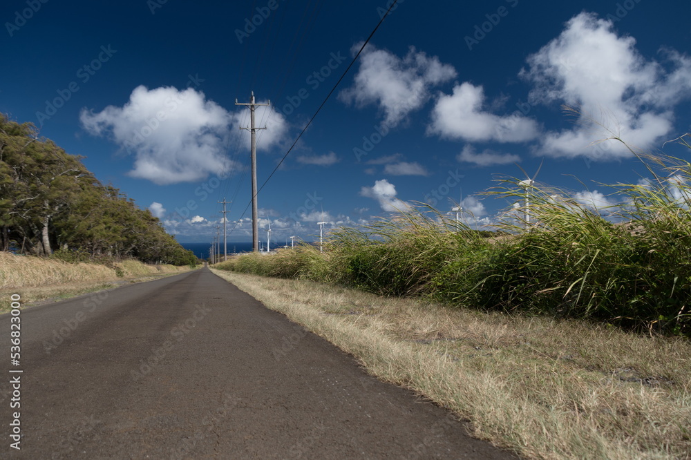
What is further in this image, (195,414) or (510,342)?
(510,342)

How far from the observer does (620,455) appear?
185 cm

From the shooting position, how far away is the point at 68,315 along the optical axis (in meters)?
7.30

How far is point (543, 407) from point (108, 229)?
38.5 metres

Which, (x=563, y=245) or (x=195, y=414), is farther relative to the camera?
(x=563, y=245)

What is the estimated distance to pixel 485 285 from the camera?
20.8 feet

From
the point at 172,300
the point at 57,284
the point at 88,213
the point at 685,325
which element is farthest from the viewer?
the point at 88,213

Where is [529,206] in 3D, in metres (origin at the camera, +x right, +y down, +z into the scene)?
(2.82, -0.35, 5.95)

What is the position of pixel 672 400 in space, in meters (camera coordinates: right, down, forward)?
(2.06, 1.08, 2.45)

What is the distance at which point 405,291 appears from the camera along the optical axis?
8625 mm

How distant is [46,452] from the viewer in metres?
2.07

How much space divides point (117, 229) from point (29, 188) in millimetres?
14792

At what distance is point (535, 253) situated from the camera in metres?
5.63

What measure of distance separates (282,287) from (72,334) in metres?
7.51

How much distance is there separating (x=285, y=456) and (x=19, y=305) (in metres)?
9.62

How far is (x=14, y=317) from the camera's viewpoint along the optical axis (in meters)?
7.04

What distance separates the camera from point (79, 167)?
29328mm

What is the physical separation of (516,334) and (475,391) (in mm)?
2034

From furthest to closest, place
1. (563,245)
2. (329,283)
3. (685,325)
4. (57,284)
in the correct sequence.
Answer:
(57,284) > (329,283) > (563,245) > (685,325)

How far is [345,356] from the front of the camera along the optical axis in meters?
4.07

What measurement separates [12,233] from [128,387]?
29624 millimetres

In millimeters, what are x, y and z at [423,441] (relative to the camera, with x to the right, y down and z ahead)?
(444, 1196, 2199)
